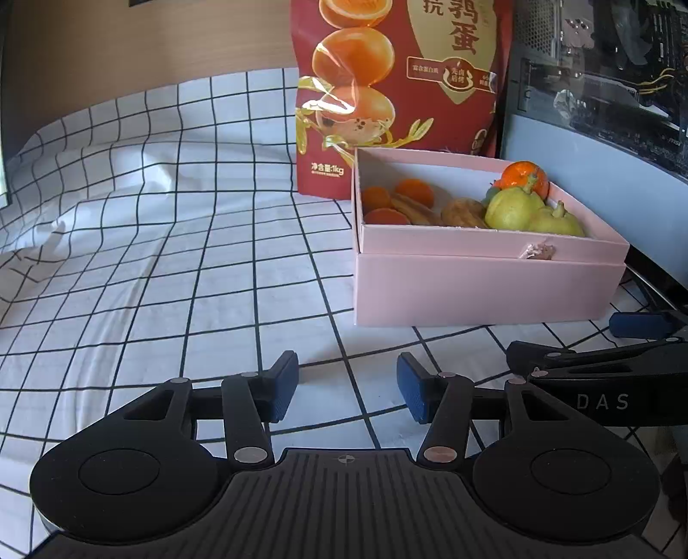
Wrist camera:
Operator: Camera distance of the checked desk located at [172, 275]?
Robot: 24.2cm
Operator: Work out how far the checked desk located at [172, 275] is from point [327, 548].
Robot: 25.3cm
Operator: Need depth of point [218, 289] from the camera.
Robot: 22.7cm
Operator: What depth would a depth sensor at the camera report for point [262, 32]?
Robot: 31.1cm
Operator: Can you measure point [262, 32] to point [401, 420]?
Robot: 44.4cm
